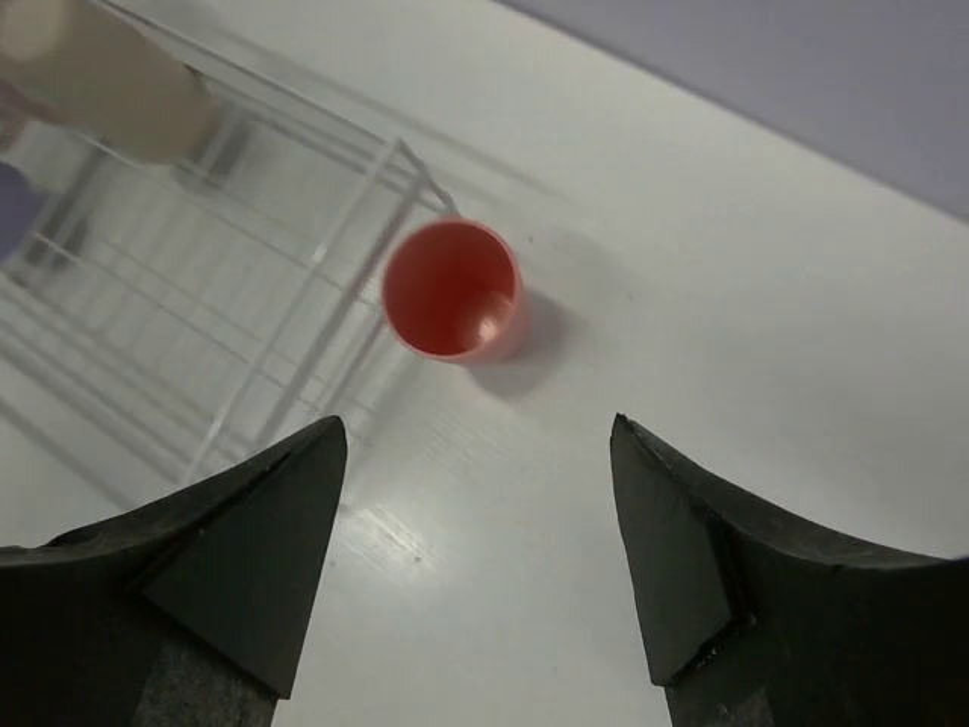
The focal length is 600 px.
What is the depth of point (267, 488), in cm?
10.0
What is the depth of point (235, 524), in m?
0.09
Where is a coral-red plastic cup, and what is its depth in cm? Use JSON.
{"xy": [456, 306], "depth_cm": 41.1}
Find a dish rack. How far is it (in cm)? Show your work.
Position in the image: (206, 321)
Opposite edges: (111, 441), (277, 85)
Apparent size = sqrt((277 - 111)**2 + (441 - 85)**2) = 393 px
True size ~ 32.2 cm
Distance from the camera = focal length * true size / apparent size = 600 * 32.2 / 393 = 49.2 cm
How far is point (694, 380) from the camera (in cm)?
39.3
